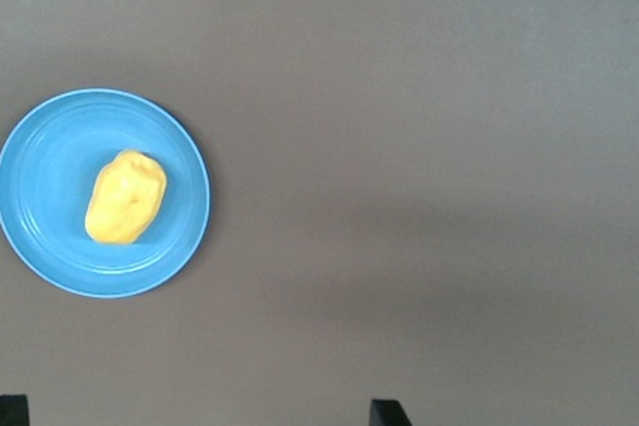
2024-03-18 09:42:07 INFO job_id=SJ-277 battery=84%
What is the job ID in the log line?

SJ-277

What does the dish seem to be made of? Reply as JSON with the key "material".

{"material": "smooth, shiny plastic or glazed ceramic"}

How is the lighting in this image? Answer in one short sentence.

The lighting is soft and fairly even, with faint shadows.

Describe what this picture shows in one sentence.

A yellow, potato-like object sits on a round blue plate on a plain grey-brown surface, with two dark gripper tips at the bottom edge.

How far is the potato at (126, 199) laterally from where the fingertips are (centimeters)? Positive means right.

-8.7

